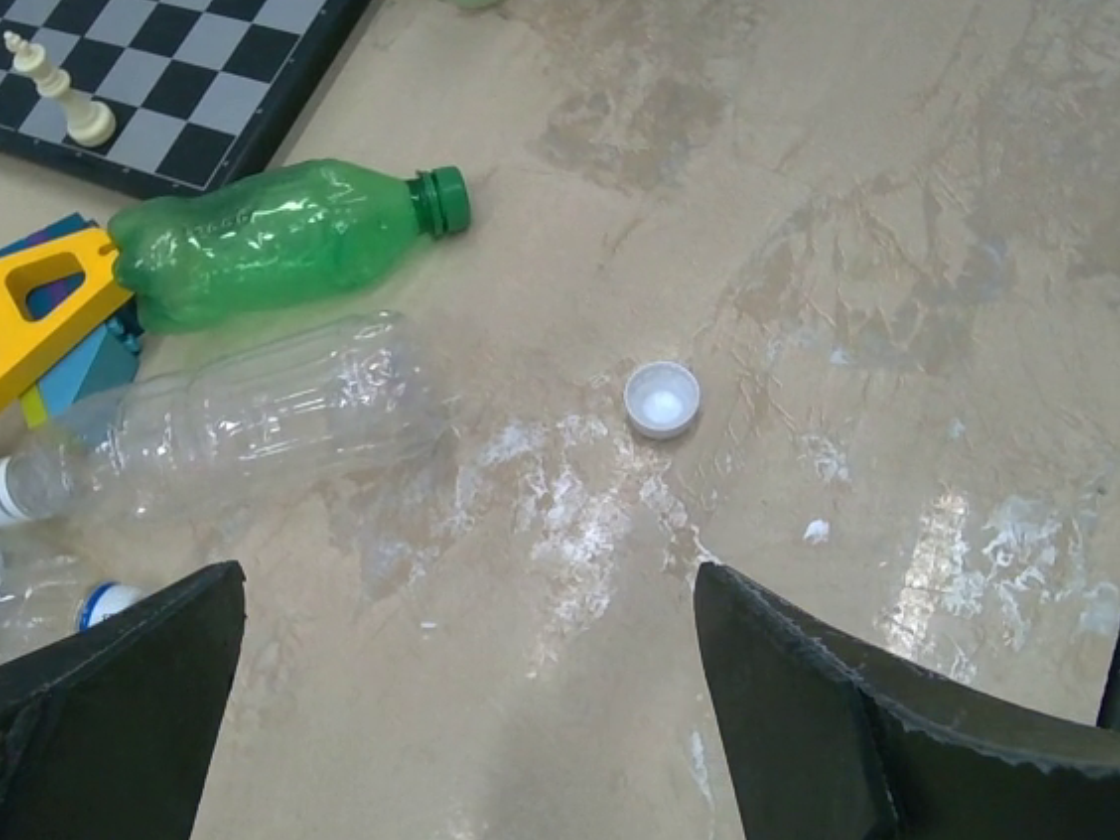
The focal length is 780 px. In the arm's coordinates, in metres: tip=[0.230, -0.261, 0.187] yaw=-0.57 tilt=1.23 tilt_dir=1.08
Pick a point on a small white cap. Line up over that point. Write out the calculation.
Small white cap: pixel (662, 392)
Going straight down, the gripper lands at: (581, 671)
Error right in the picture: about 0.040 m
Error up in the picture: about 0.112 m
Picture right, in the arm's axes = (cos(yaw), sin(yaw)) = (cos(-0.57), sin(-0.57)) = (0.842, -0.540)
Picture up, in the arm's axes = (-sin(yaw), cos(yaw)) = (0.540, 0.842)
Move = error right * picture right + error up * picture up = 0.040 * (0.842, -0.540) + 0.112 * (0.540, 0.842) = (0.094, 0.073) m
New position = tip + move = (0.230, -0.261) + (0.094, 0.073) = (0.324, -0.188) m
Length of the move = sqrt(0.094^2 + 0.073^2) = 0.119 m
Lined up to begin with (within 0.02 m)? 0.119 >= 0.02, so no
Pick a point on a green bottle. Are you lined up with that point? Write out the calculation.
Green bottle: pixel (318, 229)
Going straight down, the gripper lands at: (581, 671)
Error right in the picture: about -0.103 m
Error up in the picture: about 0.186 m
Picture right, in the arm's axes = (cos(yaw), sin(yaw)) = (cos(-0.57), sin(-0.57)) = (0.842, -0.540)
Picture up, in the arm's axes = (-sin(yaw), cos(yaw)) = (0.540, 0.842)
Move = error right * picture right + error up * picture up = -0.103 * (0.842, -0.540) + 0.186 * (0.540, 0.842) = (0.014, 0.212) m
New position = tip + move = (0.230, -0.261) + (0.014, 0.212) = (0.244, -0.049) m
Length of the move = sqrt(0.014^2 + 0.212^2) = 0.212 m
Lined up (within 0.02 m)? 0.212 >= 0.02, so no
